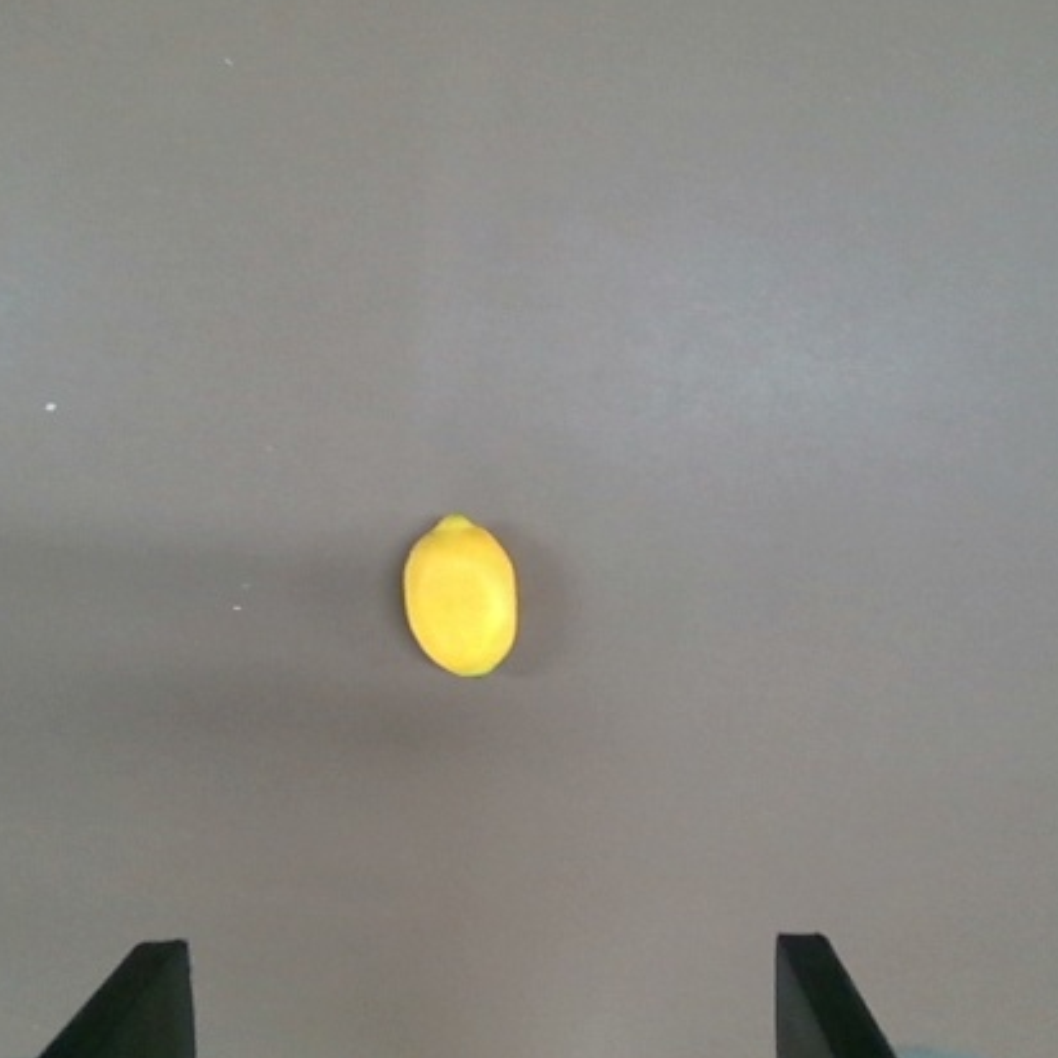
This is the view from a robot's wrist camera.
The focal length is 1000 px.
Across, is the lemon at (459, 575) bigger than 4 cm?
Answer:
yep
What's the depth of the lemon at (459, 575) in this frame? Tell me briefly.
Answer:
The distance between the lens and the lemon at (459, 575) is 54.1 cm.
